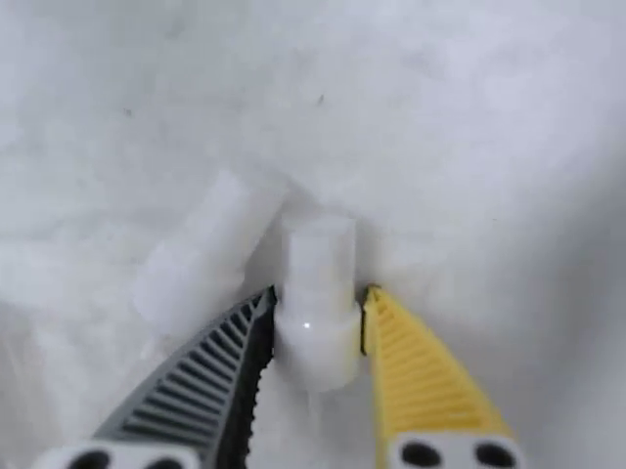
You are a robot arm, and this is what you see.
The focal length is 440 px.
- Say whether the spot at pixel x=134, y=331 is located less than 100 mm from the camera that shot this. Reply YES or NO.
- NO
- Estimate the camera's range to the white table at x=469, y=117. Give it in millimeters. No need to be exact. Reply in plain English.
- It's about 103 mm away.
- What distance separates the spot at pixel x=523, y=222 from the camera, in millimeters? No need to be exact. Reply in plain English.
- I'd estimate 114 mm.
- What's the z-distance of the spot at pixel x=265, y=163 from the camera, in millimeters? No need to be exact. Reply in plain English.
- 107 mm.
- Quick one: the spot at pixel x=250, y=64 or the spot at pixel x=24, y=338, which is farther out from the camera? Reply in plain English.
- That's the spot at pixel x=24, y=338.
